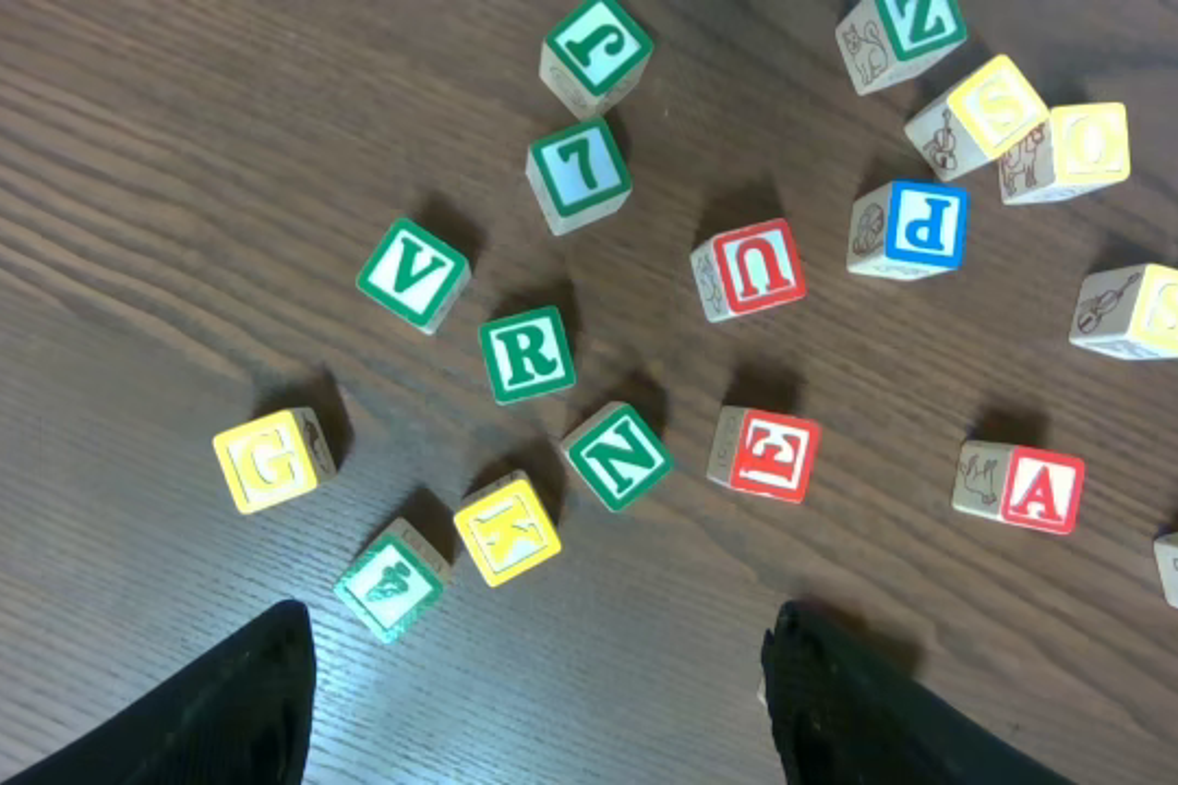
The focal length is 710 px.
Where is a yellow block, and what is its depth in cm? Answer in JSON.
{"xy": [998, 105], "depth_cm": 26.3}
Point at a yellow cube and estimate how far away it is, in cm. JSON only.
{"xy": [502, 522], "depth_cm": 25.5}
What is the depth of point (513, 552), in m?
0.256
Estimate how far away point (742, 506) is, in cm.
29.0
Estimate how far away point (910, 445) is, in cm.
29.3
